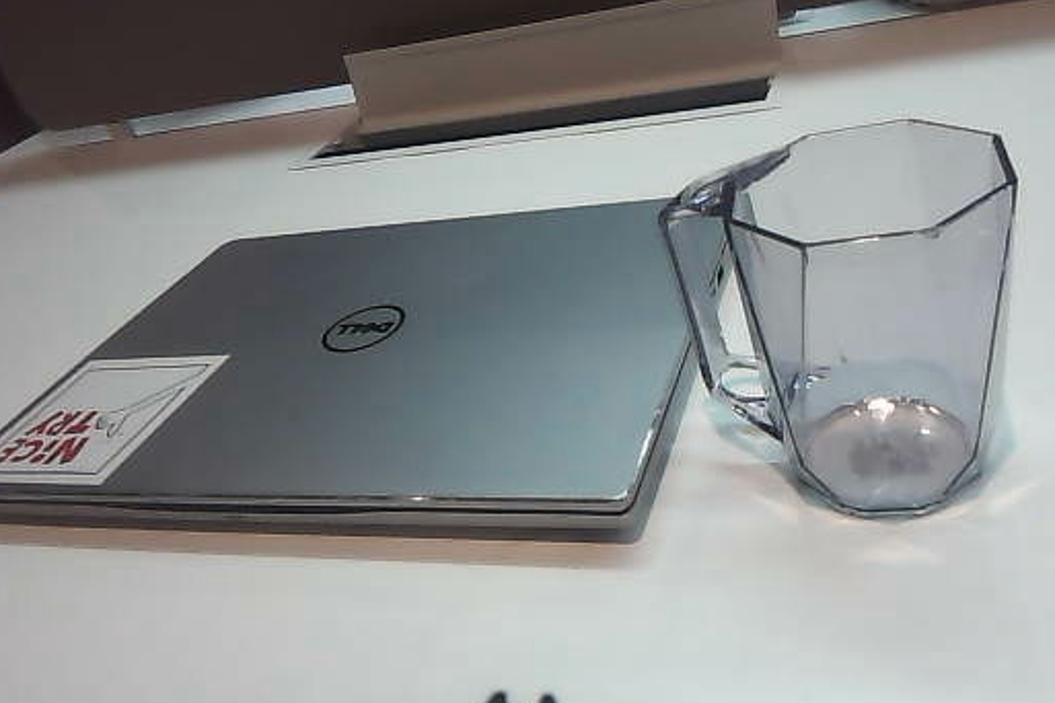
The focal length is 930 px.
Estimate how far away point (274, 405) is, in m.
0.397
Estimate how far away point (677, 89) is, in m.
0.704
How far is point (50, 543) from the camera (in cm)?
38.6
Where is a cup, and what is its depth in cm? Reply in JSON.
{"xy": [879, 321], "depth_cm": 25.2}
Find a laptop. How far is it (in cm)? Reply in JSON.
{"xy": [395, 360], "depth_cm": 40.5}
